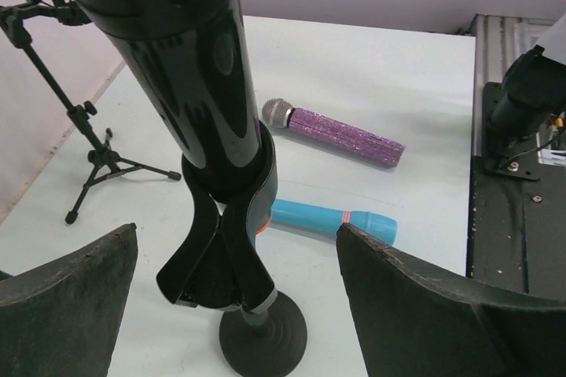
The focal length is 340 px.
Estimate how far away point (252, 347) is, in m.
0.407
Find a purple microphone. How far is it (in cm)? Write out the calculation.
Pixel: (307, 123)
Opposite edges: (262, 108), (401, 155)
Apparent size = sqrt((401 - 262)^2 + (155 - 108)^2) = 147 px
Real size ≈ 23.5 cm
Depth = focal length * real size / apparent size = 340 * 23.5 / 147 = 54.4 cm
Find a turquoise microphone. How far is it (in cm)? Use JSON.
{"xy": [317, 219], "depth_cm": 46.8}
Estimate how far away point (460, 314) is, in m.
0.066
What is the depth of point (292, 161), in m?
0.563
